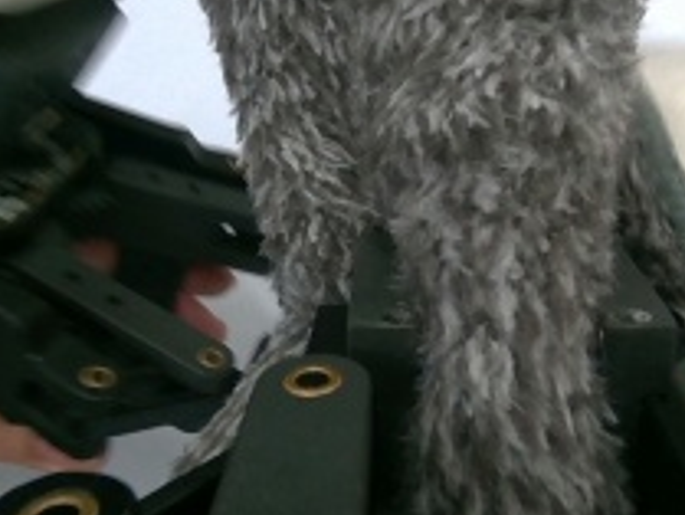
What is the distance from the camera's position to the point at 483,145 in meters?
0.074

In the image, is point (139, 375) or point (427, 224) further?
point (139, 375)

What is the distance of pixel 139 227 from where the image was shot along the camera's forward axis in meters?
0.188

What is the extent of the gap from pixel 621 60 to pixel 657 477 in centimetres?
4.4

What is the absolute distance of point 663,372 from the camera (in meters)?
0.073

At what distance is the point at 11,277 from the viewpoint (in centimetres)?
14.8

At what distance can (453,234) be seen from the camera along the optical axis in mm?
75

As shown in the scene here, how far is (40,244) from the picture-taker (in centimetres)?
15.6

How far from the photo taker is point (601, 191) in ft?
0.243

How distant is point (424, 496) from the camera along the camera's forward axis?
7.5cm

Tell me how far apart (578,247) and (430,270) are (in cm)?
1.6

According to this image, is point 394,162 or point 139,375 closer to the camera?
point 394,162

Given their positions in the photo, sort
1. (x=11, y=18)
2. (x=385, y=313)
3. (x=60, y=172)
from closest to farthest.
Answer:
(x=385, y=313)
(x=11, y=18)
(x=60, y=172)

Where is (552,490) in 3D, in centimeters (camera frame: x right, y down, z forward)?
(2.1, 2.3, 7.0)

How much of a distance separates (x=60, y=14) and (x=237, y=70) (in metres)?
0.069

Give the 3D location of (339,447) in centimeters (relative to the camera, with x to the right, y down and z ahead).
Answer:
(0.0, 1.7, 6.3)

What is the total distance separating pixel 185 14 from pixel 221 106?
0.276ft

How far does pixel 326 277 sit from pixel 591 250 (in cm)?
3.8

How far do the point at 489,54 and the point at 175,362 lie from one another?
0.309ft

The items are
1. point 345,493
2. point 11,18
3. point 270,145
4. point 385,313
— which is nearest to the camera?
point 345,493

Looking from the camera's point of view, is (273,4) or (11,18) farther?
(11,18)

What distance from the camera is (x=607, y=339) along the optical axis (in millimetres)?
72

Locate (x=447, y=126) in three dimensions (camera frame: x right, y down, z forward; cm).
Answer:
(1.1, -1.4, 7.5)
